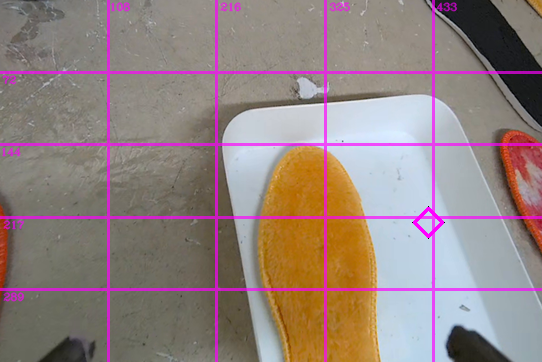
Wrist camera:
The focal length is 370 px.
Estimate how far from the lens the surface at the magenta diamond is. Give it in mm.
about 290mm
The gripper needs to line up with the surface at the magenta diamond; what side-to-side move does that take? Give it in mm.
118mm to the right
